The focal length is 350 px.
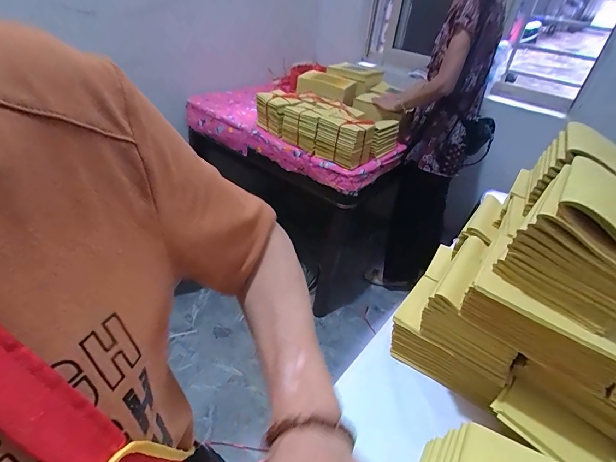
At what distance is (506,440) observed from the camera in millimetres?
368

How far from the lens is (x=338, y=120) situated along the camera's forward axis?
129.9 cm

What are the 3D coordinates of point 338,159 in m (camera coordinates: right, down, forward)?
(0.113, -0.265, 1.287)

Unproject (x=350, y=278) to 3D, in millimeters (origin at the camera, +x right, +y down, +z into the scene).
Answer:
(258, 288, 2086)

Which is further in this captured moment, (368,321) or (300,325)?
(368,321)

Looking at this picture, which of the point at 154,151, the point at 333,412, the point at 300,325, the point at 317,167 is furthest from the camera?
the point at 317,167

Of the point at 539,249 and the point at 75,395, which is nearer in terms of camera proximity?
the point at 75,395

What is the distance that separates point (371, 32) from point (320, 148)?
145.0 centimetres

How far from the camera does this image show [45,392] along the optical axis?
0.144 metres

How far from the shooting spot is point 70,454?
0.150m

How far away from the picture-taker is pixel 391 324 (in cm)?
55.1

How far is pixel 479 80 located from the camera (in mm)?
1364

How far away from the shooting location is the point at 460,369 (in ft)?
1.593

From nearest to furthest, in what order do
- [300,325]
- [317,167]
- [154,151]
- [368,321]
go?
[154,151] → [300,325] → [317,167] → [368,321]

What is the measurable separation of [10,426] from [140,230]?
102 mm

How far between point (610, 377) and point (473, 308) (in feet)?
0.454

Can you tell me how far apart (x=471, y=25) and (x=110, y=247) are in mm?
1317

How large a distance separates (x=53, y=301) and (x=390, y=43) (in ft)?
8.407

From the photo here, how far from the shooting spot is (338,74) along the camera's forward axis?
1809 mm

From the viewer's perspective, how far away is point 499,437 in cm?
37.2

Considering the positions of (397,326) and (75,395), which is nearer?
(75,395)

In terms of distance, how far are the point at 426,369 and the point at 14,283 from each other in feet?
1.703

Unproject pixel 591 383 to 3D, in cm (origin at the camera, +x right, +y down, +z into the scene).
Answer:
(30.2, 16.2, 36.8)
